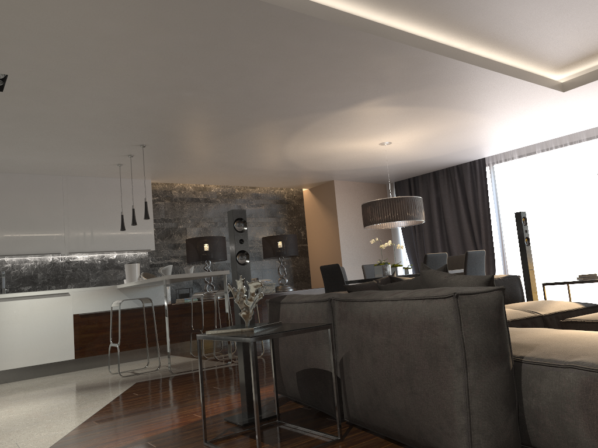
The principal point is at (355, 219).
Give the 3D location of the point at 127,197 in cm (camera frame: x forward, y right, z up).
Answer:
(723, -322, 30)

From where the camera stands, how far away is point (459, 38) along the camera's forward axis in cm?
434

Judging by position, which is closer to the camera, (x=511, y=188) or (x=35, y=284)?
(x=35, y=284)

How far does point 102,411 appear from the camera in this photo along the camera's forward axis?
12.2 feet

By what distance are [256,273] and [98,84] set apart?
5054mm

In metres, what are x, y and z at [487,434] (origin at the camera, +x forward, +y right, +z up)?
(1.89, 0.49, -0.80)

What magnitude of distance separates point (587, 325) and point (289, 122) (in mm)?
3609

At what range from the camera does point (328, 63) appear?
412 centimetres

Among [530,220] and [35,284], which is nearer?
[35,284]

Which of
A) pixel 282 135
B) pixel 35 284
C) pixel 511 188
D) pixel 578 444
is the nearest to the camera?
pixel 578 444

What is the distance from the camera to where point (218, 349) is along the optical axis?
7.13 meters

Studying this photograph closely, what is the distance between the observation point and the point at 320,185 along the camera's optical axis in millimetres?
9163

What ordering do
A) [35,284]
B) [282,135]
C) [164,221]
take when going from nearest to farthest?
1. [282,135]
2. [35,284]
3. [164,221]

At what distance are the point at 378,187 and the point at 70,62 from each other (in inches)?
255

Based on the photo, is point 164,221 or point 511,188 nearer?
point 164,221

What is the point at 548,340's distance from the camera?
2222 millimetres

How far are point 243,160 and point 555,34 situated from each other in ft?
13.6

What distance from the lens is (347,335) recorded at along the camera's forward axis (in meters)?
2.63

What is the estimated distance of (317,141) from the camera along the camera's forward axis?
6.35 meters

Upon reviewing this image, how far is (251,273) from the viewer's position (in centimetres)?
867

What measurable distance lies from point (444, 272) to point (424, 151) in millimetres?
5067

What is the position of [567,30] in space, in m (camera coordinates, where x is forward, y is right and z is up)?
(4.38, 1.81, 1.61)

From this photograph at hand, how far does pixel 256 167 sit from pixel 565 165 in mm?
4644
